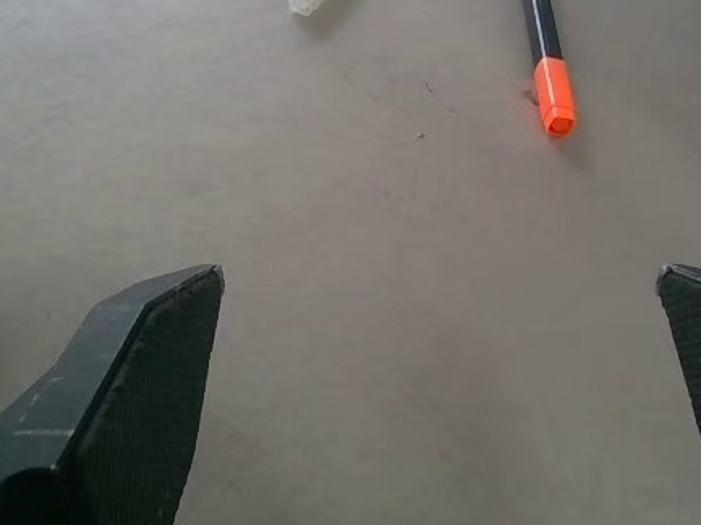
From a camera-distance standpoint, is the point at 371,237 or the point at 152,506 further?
the point at 371,237

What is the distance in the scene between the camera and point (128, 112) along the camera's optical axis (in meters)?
0.174

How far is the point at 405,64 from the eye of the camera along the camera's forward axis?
212mm

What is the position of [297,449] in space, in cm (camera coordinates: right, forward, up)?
(-1.1, 13.1, -3.8)

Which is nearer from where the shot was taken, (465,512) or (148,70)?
(465,512)

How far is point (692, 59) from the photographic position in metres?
0.250

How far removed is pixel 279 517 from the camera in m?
0.122

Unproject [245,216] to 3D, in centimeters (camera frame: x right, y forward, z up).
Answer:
(-2.6, 16.2, 1.2)

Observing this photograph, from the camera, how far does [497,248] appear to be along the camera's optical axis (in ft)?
0.563

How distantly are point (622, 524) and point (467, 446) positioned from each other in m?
0.036

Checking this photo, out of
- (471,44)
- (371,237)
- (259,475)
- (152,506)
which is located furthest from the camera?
(471,44)

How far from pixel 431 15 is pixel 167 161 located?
119mm

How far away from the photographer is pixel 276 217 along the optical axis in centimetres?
16.4

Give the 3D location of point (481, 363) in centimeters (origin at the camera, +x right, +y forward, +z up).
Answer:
(3.1, 15.1, -2.4)

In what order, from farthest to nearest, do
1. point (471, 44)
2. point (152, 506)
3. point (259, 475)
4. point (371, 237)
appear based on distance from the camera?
point (471, 44), point (371, 237), point (259, 475), point (152, 506)

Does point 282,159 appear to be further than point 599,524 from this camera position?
Yes

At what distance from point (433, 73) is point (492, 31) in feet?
0.132

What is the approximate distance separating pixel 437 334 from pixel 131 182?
0.085m

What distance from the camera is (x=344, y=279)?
157 mm

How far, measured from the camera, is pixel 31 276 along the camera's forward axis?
0.141 meters

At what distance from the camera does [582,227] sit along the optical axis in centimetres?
18.2

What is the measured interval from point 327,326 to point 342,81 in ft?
0.288

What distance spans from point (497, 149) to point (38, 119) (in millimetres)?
130
